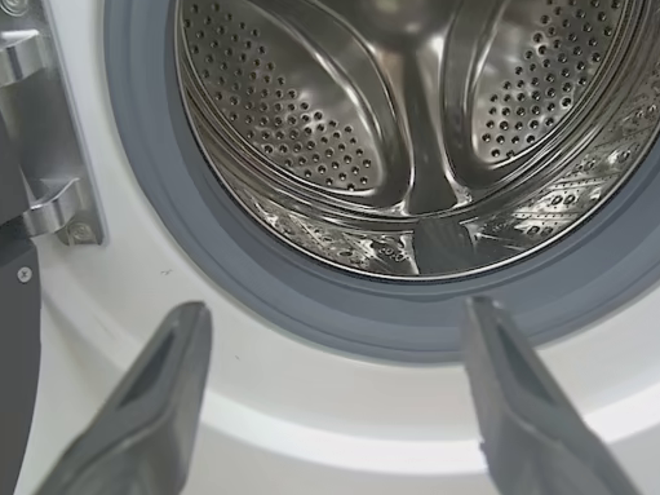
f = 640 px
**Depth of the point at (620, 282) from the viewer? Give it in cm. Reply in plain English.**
In this image, the depth of the point at (620, 282) is roughly 37.1 cm.

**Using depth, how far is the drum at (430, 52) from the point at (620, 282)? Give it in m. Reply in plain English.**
The Euclidean distance from the drum at (430, 52) to the point at (620, 282) measures 0.400 m.

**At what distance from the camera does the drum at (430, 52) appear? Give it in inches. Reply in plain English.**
The drum at (430, 52) has a depth from the camera of 27.3 in.

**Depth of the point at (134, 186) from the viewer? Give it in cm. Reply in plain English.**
The estimated depth of the point at (134, 186) from the camera is 35.9 cm.

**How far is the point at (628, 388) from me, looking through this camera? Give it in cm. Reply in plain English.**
Seen from the camera, the point at (628, 388) lies at a depth of 41.0 cm.

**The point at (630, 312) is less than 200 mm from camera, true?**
No.

